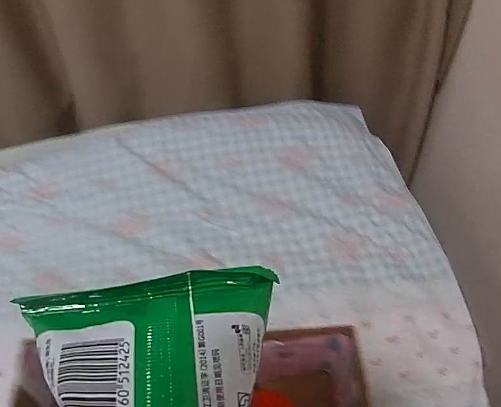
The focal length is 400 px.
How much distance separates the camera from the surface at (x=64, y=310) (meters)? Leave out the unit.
0.092

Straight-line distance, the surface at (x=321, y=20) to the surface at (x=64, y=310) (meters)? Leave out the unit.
0.731

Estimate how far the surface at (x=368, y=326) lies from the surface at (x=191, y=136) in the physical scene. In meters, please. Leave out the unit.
0.369

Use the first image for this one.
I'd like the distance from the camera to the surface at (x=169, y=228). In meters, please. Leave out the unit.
0.520

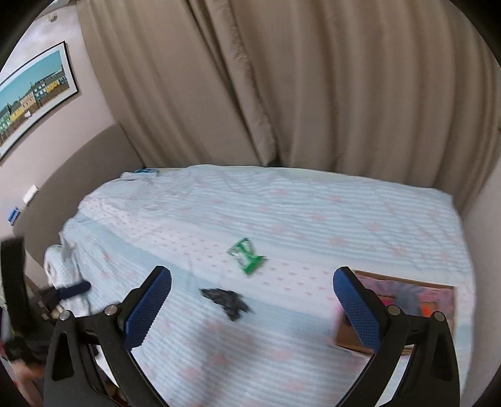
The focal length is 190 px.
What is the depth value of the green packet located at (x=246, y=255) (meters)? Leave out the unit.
0.531

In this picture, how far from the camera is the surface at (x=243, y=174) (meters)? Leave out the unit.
0.856

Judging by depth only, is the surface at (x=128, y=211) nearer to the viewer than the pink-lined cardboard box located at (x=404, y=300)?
no

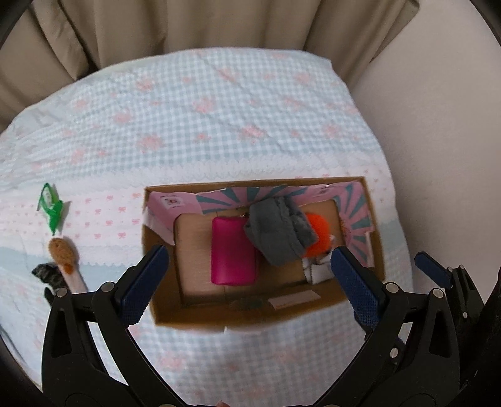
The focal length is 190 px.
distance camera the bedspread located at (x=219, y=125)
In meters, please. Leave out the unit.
0.365

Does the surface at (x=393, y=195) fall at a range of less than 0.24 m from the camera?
no

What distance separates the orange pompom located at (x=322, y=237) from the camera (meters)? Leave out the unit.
0.260

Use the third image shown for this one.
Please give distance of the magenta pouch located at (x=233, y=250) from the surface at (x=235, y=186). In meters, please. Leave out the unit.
0.088

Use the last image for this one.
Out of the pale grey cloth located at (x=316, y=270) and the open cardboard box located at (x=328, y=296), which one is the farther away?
pale grey cloth

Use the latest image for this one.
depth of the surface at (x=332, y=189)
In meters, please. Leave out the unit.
0.282

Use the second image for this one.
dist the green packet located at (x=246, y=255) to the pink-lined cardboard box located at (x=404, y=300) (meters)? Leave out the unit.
0.433

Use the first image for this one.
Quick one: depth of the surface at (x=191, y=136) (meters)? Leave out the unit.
0.595

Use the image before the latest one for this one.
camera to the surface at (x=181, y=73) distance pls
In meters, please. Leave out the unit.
0.666

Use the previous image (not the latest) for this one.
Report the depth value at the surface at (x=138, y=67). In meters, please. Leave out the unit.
0.691

